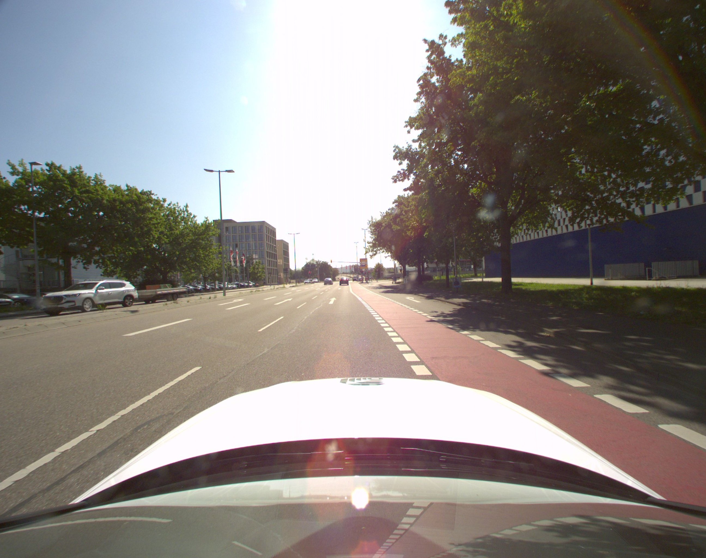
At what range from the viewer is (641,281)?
1742 centimetres

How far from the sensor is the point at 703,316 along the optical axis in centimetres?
706

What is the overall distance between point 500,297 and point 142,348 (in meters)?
16.5

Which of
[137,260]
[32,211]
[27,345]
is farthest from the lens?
[137,260]

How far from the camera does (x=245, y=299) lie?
19560 mm

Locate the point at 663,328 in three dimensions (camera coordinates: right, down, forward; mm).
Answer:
(7230, 1189, 6239)

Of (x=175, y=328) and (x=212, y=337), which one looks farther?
(x=175, y=328)

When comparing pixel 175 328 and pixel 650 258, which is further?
pixel 650 258

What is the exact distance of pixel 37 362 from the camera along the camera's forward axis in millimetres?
5017

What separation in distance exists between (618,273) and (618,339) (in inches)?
975

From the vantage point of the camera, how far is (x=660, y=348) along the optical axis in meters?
4.82

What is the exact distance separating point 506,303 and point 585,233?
20.9 m

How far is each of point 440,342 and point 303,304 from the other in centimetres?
1101

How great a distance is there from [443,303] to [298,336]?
10.2m

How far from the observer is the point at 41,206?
18.9 meters

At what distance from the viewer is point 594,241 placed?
25.3 meters

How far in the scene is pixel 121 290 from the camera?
17.3 metres

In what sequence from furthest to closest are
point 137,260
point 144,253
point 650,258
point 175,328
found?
point 144,253 > point 137,260 > point 650,258 > point 175,328

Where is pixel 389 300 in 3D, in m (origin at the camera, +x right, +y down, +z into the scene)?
(2.12, 1.50, 17.49)

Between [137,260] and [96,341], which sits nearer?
[96,341]

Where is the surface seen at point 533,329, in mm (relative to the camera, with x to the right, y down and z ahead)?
(4897, 1430, 7360)

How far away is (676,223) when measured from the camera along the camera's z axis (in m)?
18.9

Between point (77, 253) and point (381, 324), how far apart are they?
27.1 m
